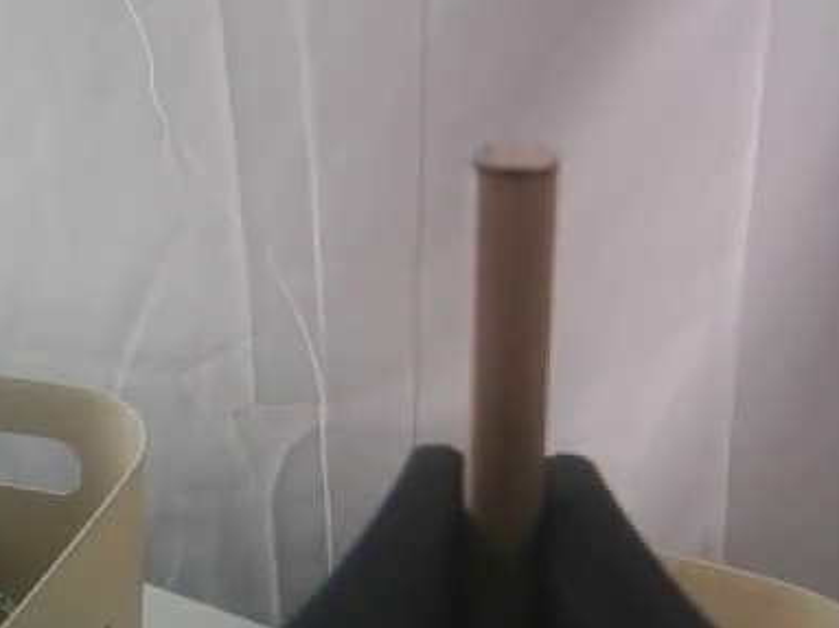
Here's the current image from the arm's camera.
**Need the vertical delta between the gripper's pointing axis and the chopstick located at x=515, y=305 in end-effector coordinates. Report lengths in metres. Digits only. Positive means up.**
0.033

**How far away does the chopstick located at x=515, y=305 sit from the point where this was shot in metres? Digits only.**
0.094

